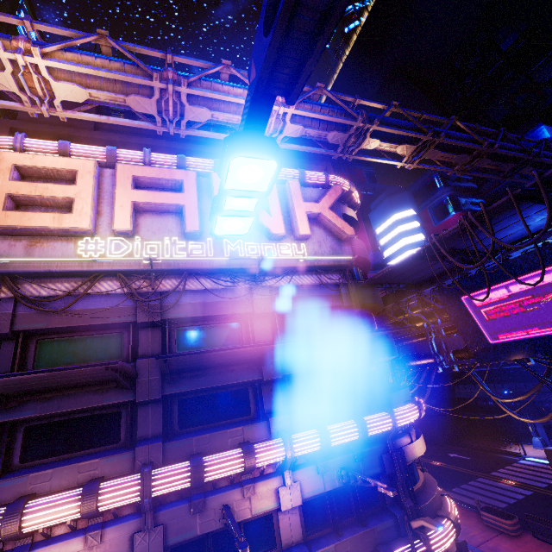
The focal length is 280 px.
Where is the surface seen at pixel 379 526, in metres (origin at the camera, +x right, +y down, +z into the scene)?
(4.30, 10.35, 11.41)

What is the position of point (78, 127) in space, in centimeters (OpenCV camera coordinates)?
(-1140, -857, 1589)

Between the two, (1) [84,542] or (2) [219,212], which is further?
(1) [84,542]

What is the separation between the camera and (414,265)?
528 inches

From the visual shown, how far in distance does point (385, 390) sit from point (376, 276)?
5.80 m

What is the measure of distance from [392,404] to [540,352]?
677cm

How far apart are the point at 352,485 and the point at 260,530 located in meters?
3.97

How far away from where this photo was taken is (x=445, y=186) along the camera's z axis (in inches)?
1796

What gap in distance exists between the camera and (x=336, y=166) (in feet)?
217

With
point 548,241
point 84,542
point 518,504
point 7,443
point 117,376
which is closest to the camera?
point 117,376

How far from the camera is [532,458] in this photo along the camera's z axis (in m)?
28.1

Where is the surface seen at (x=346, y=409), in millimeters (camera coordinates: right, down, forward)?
(3267, 6194, 12828)

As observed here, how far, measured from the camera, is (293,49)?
848mm

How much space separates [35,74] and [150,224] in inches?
263

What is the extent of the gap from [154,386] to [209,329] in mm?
3290

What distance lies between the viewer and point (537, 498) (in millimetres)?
21516

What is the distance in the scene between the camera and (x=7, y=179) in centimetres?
1026

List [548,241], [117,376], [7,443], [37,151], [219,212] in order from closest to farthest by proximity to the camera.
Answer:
[219,212]
[117,376]
[7,443]
[548,241]
[37,151]

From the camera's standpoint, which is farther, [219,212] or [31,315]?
[31,315]

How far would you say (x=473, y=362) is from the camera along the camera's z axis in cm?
1499

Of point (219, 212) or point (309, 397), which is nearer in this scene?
point (219, 212)

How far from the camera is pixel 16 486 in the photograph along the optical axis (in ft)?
28.2

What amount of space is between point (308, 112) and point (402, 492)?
713 inches
